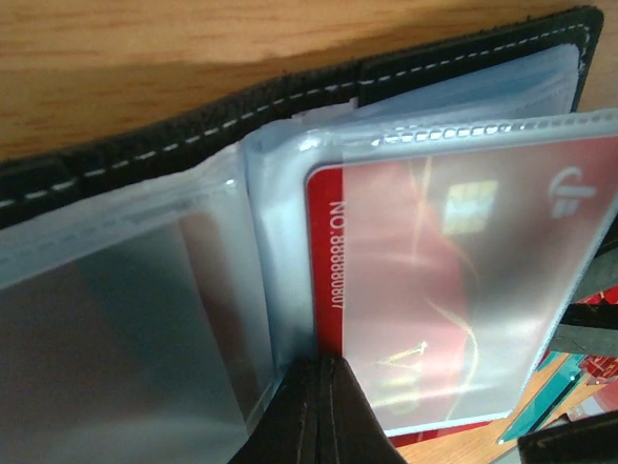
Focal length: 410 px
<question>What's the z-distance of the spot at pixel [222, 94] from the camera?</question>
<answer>2.3 in.</answer>
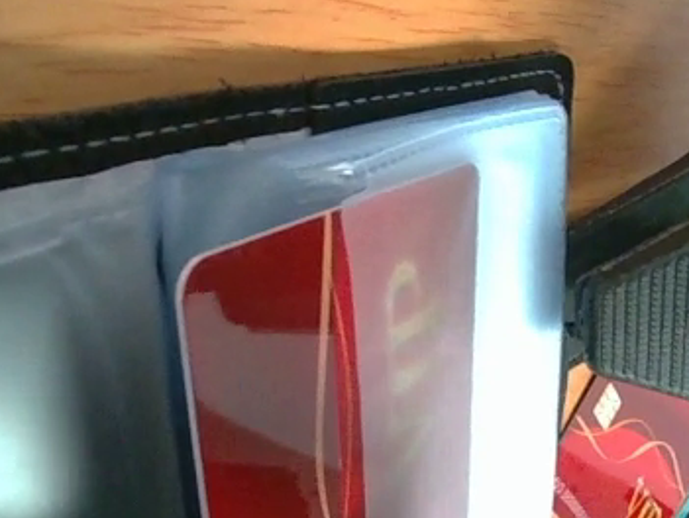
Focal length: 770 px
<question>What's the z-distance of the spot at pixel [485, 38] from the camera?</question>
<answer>4.6 in.</answer>
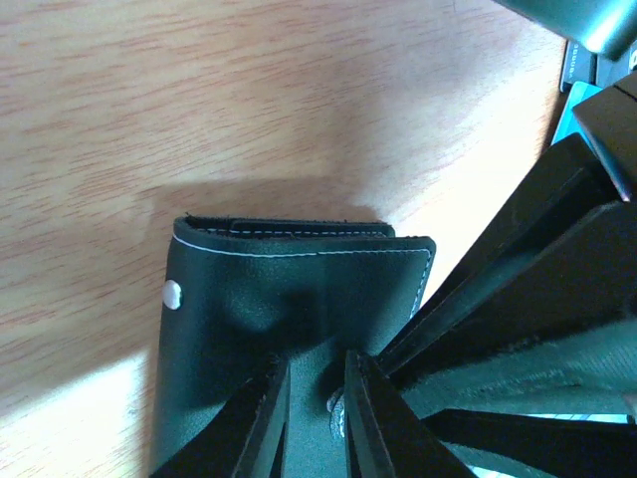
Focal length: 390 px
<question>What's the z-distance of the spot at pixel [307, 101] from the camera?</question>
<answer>3.9 in.</answer>
